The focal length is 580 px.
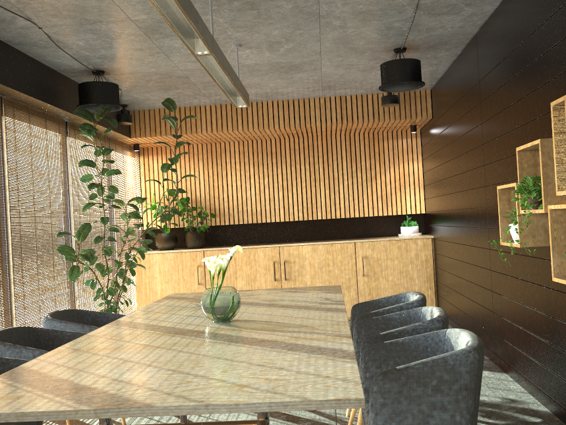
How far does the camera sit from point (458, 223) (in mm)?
7460

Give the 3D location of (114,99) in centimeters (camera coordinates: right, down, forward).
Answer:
(-193, -130, 672)

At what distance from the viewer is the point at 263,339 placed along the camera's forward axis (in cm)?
350

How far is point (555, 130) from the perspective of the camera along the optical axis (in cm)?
361

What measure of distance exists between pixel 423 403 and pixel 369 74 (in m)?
5.49

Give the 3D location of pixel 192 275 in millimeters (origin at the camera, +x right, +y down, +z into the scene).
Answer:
(-1482, 1032, 9550)

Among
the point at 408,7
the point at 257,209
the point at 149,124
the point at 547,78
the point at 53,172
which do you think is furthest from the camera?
the point at 257,209

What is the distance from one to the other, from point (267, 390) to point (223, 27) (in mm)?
4012

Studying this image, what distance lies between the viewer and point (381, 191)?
1014cm

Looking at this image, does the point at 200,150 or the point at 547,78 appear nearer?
the point at 547,78

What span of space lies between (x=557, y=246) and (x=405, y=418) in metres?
1.62

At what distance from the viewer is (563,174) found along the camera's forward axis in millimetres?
3597

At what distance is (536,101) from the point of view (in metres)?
4.51

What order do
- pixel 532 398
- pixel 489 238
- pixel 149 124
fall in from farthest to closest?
1. pixel 149 124
2. pixel 489 238
3. pixel 532 398

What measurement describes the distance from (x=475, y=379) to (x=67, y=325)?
343 centimetres

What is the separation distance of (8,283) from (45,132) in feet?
6.31

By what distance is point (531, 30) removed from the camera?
4.54m

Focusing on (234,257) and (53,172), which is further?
(234,257)

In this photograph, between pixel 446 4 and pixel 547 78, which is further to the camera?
pixel 446 4

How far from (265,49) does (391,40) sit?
53.2 inches

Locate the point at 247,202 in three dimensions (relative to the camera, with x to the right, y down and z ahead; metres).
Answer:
(-0.61, -0.17, 10.10)

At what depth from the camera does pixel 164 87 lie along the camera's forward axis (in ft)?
25.4

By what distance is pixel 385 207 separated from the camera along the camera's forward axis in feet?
32.6
